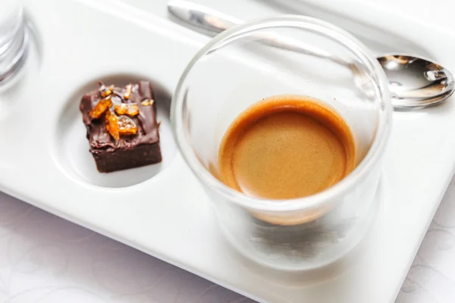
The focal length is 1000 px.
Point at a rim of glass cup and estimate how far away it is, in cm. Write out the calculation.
Position in the image: (328, 191)
Opposite edges: (184, 157), (386, 77)
Size in the image = √((386 − 184)² + (157 − 77)²) = 217 px
Physical size ≈ 6.4 cm
Depth = focal length × physical size ÷ size in the image = 1000 × 6.4 ÷ 217 = 29.5 cm
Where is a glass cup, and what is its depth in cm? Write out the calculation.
Position in the image: (278, 75)
Opposite edges: (267, 18), (310, 268)
Size in the image = √((310 − 267)² + (268 − 18)²) = 254 px
Physical size ≈ 7.9 cm
Depth = focal length × physical size ÷ size in the image = 1000 × 7.9 ÷ 254 = 31.1 cm
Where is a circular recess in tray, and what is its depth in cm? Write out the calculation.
Position in the image: (79, 141)
Opposite edges: (56, 151), (170, 123)
Size in the image = √((170 − 56)² + (151 − 123)²) = 117 px
Physical size ≈ 4.0 cm
Depth = focal length × physical size ÷ size in the image = 1000 × 4.0 ÷ 117 = 34.2 cm
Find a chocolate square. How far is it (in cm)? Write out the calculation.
Position in the image: (126, 144)
Opposite edges: (120, 88), (125, 169)
Size in the image = √((125 − 120)² + (169 − 88)²) = 81 px
Physical size ≈ 2.7 cm
Depth = focal length × physical size ÷ size in the image = 1000 × 2.7 ÷ 81 = 33.3 cm
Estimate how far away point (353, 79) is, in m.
0.318
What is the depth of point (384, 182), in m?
0.319
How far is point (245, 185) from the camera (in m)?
0.316
